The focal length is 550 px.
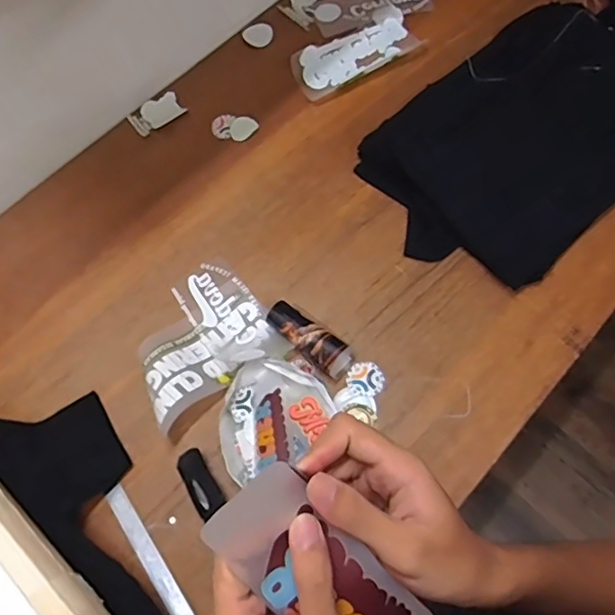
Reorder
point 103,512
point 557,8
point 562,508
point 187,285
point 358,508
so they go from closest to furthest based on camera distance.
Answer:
point 358,508 → point 103,512 → point 187,285 → point 557,8 → point 562,508

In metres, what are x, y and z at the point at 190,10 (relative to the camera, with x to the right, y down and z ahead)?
(-0.227, -0.576, 1.068)

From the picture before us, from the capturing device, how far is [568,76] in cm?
99.5

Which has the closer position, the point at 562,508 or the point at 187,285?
the point at 187,285

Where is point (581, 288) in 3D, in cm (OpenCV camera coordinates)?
(43.1, -3.0, 86.8)

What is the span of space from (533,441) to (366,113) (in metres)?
1.032

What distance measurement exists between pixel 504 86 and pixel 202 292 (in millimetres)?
661

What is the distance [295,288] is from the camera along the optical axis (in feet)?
2.967

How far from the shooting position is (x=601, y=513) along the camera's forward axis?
1454 millimetres

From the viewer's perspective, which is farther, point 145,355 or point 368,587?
point 145,355

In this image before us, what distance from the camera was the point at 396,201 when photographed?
0.961 meters

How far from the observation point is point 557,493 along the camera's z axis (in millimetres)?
1476

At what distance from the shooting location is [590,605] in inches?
13.41

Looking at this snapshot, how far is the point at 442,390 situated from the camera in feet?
2.697

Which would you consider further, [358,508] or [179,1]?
[179,1]

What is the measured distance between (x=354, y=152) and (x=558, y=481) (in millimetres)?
1077

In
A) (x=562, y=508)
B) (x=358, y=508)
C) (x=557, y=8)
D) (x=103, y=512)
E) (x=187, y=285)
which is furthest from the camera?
(x=562, y=508)

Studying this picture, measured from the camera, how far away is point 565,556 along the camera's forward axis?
0.351 metres

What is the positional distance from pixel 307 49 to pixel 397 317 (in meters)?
0.577

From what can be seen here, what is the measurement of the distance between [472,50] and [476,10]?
156mm

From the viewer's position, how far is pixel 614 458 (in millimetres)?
1528

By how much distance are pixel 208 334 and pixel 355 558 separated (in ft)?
2.045

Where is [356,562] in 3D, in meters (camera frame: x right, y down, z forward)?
(0.026, 0.133, 0.289)
